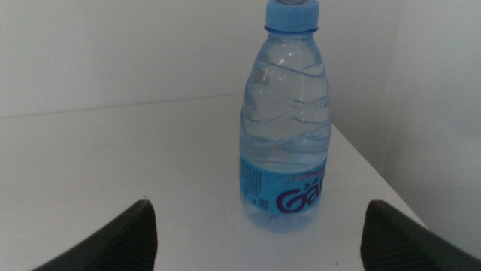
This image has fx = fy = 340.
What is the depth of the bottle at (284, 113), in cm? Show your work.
Physical span: about 6.0 cm
Edge pixels: (240, 113), (328, 113)
Span in pixels = 328 - 240 = 88 px
Depth = focal length * physical span / span in pixels = 340 * 6.0 / 88 = 23.2 cm
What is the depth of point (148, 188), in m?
0.31
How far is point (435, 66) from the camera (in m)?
0.42
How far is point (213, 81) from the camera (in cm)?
46.6
